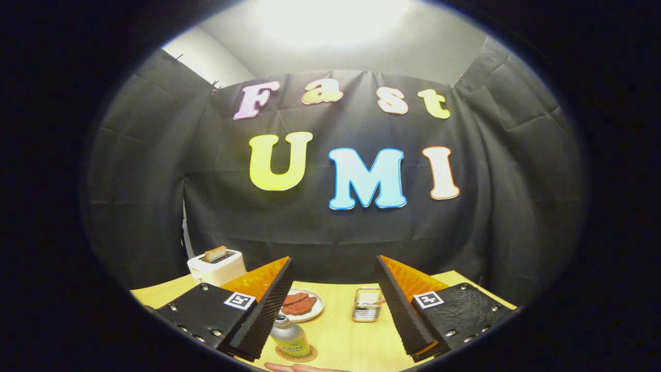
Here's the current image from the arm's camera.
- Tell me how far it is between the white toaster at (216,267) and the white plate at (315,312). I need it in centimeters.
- 32.0 cm
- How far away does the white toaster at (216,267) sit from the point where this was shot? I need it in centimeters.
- 35.7 cm
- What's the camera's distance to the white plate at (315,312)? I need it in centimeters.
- 35.4 cm
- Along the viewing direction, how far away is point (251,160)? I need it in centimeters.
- 72.8 cm
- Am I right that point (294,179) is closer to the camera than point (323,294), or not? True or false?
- false
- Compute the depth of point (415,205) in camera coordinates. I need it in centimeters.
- 68.0 cm
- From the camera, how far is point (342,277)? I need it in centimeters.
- 65.8 cm
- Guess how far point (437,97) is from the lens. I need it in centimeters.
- 76.5 cm
